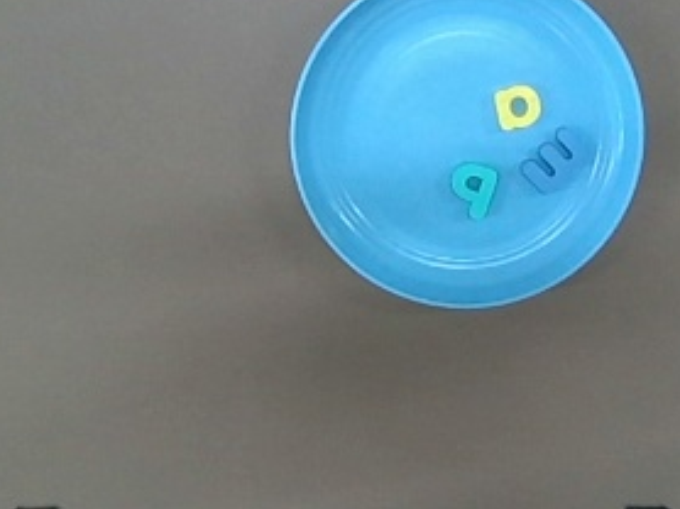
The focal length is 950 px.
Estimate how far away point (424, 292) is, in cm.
54.7
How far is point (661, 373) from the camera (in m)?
0.581
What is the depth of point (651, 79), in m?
0.545
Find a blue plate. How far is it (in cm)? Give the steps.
Pixel: (465, 121)
Edges: (292, 134), (642, 134)
Size in pixels = 642 − 292 = 350 px
Real size ≈ 19.5 cm
Distance = focal length × real size / size in pixels = 950 × 19.5 / 350 = 52.9 cm
